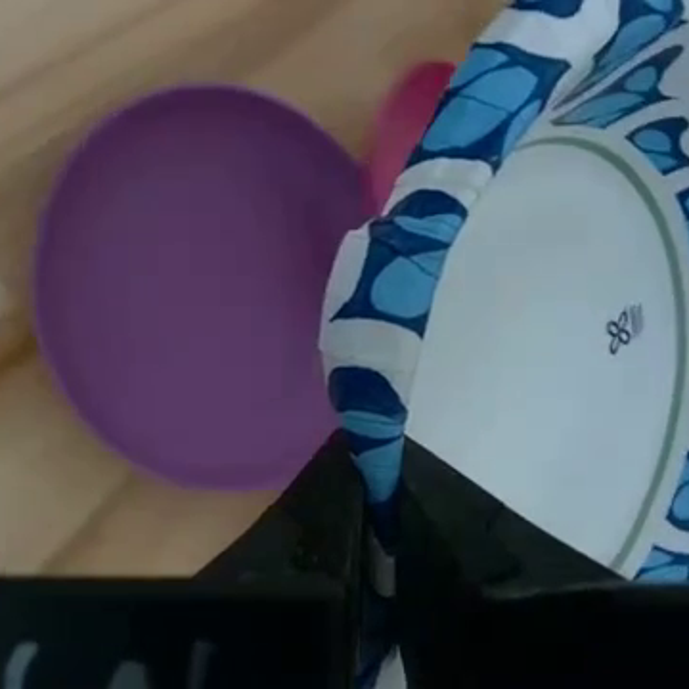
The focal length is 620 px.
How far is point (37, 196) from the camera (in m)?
0.269
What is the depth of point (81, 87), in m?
0.279
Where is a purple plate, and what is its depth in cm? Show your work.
Position in the image: (203, 211)
Endpoints: (165, 476), (221, 87)
Span in the image = √((221 − 165)² + (476 − 87)²) = 393 px
Physical span ≈ 18.7 cm
Distance from the camera = focal length × physical span / span in the image = 620 × 18.7 / 393 = 29.5 cm
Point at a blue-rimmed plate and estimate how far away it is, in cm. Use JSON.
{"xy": [600, 299], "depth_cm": 16.2}
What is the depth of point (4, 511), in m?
0.265
